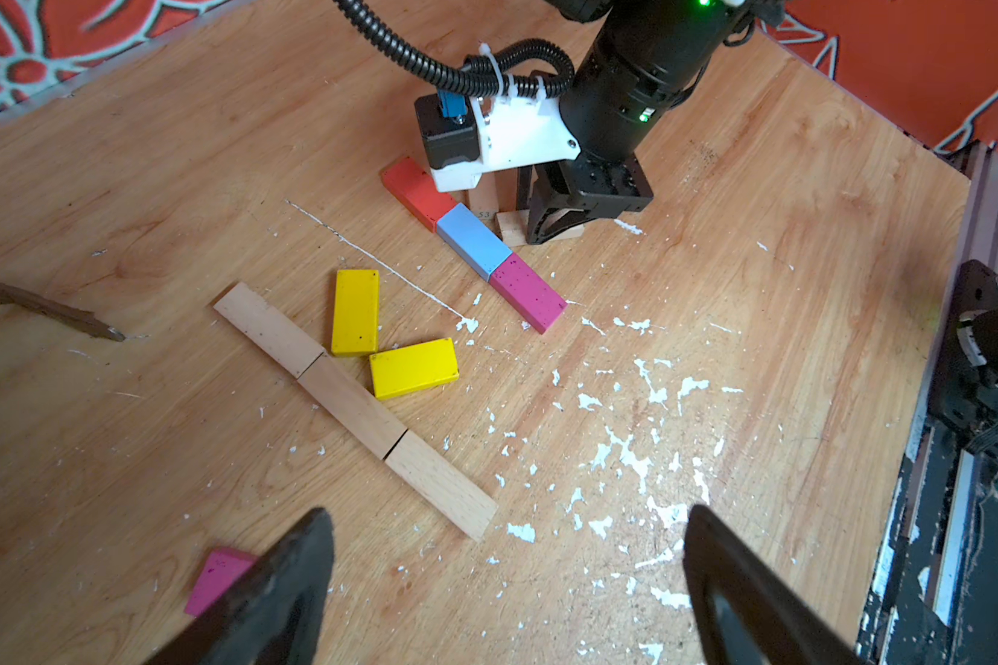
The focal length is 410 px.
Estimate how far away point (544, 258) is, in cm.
35.0
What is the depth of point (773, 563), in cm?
29.2
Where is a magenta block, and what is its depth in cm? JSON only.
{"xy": [520, 285], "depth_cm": 32.1}
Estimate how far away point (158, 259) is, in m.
0.29
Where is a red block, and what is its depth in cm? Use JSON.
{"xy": [407, 181], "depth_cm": 33.8}
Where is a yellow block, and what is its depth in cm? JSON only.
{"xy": [415, 367], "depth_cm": 28.4}
